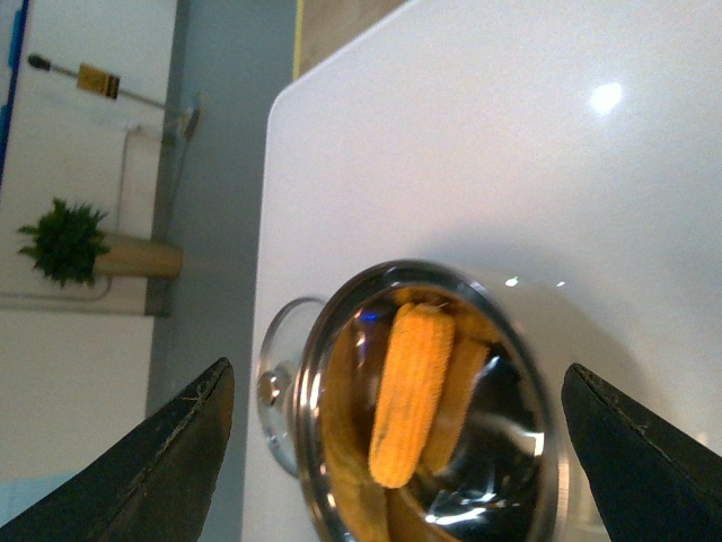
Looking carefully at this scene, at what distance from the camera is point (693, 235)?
12.35 inches

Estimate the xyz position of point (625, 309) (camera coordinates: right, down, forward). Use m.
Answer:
(0.200, 0.025, 0.338)

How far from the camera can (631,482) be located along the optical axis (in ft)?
0.260

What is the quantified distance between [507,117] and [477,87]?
58mm

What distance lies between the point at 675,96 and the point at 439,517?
373mm

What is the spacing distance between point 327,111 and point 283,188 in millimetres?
142

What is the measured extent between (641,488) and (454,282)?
0.229m

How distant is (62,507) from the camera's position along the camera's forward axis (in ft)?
0.197

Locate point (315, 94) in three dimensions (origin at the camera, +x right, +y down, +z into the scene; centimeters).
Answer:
(-7.2, -28.7, 70.6)

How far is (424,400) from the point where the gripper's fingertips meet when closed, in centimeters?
25.9

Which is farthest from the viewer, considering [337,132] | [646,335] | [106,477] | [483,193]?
[337,132]

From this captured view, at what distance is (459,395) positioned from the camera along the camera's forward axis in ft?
1.177

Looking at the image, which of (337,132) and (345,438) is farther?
(337,132)

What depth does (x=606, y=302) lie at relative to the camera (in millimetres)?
348

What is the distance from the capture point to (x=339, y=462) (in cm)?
38.1

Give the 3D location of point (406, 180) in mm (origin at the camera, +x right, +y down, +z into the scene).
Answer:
(54, -114, 534)

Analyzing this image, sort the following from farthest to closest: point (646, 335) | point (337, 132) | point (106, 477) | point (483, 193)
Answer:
1. point (337, 132)
2. point (483, 193)
3. point (646, 335)
4. point (106, 477)

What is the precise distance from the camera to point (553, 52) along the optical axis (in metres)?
0.417

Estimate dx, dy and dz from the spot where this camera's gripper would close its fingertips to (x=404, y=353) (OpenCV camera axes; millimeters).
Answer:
(25, 37, 245)

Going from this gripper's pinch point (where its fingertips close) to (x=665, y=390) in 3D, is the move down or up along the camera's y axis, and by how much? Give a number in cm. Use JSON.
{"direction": "down", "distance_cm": 5.8}

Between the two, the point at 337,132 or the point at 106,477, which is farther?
the point at 337,132

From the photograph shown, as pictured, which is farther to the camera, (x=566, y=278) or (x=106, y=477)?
(x=566, y=278)

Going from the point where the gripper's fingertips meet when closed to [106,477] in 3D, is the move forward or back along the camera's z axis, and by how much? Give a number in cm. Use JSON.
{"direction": "back", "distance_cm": 3.5}

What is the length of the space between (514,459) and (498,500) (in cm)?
3.6

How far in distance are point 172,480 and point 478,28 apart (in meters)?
0.535

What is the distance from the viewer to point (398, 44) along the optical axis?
578mm

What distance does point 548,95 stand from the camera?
1.357 feet
